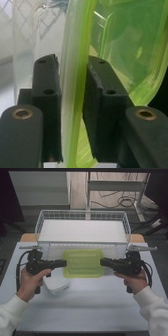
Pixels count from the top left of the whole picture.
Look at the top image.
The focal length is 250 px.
distance from point (145, 42) to the lime-green lid near (130, 18) is roughly 3cm
The camera sees the lime-green lid near (130, 18) at a depth of 19cm.
Point (95, 79) sits 9cm from the camera.
